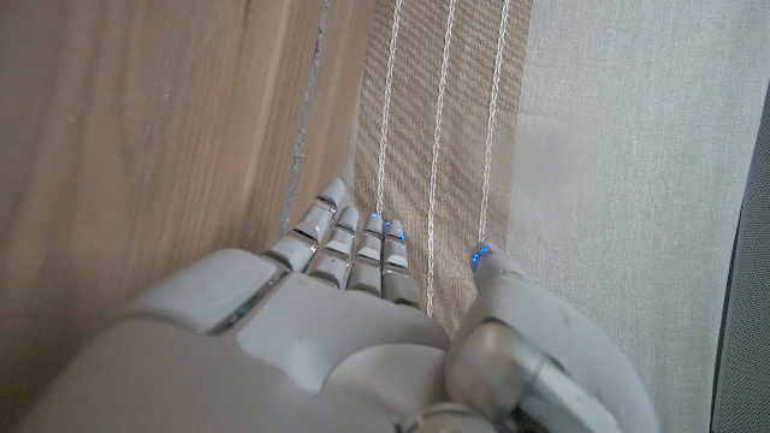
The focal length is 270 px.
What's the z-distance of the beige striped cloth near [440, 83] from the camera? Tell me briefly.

53.8 cm, roughly.

